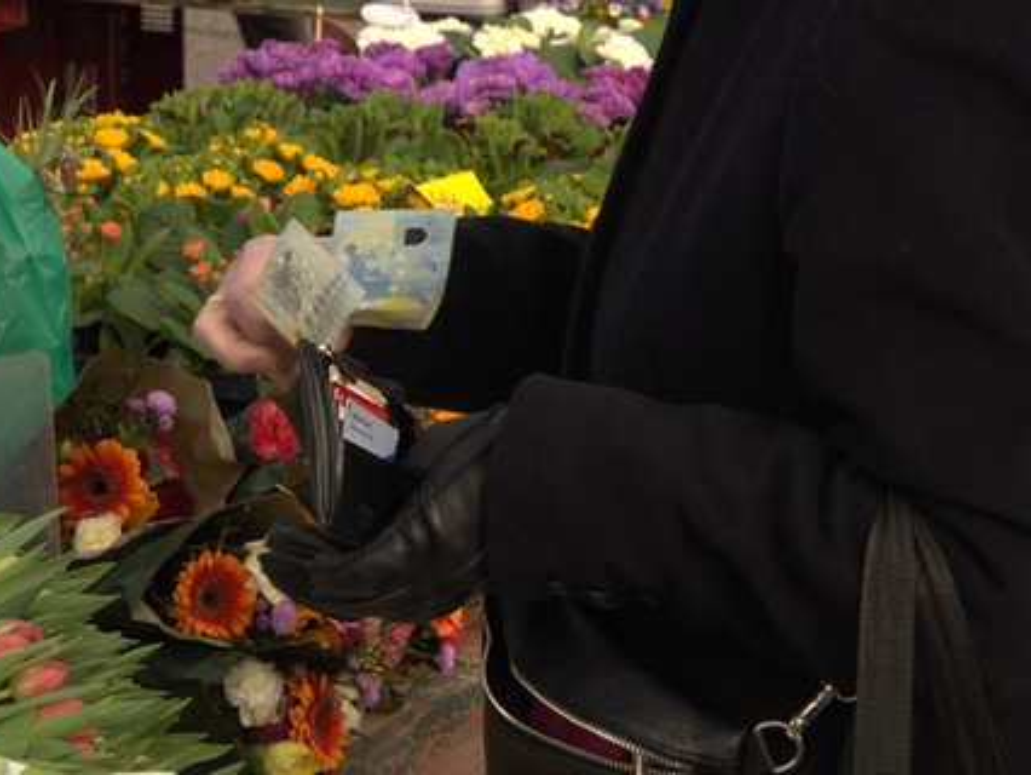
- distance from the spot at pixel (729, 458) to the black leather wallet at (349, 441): 0.7 ft
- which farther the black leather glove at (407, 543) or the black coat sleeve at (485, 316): the black coat sleeve
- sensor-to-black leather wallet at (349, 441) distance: 5.0 ft
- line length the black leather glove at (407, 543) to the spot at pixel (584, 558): 0.3 ft
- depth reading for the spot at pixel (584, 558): 4.9 ft
